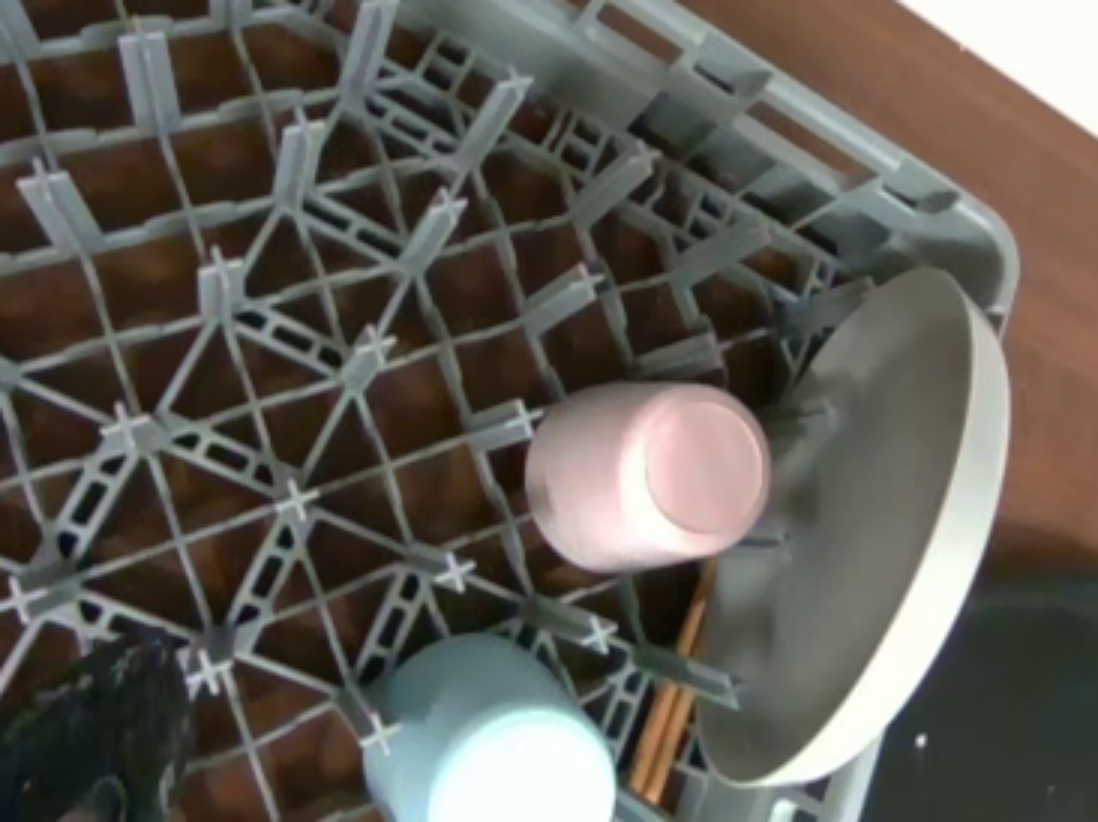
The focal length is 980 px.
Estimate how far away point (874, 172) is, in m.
0.413
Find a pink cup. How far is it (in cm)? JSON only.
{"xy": [646, 478], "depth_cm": 32.0}
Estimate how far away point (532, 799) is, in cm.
28.8
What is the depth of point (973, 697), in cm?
48.1
